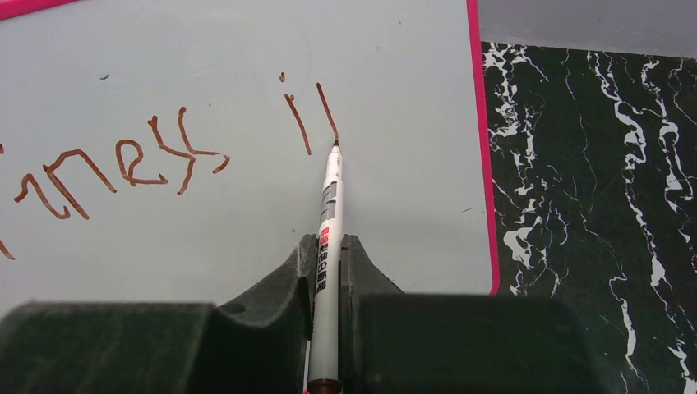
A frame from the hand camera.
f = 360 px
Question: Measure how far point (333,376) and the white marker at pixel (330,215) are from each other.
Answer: 7.2 cm

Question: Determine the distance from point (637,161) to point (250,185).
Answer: 41.4 cm

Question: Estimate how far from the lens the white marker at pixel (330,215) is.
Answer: 15.2 cm

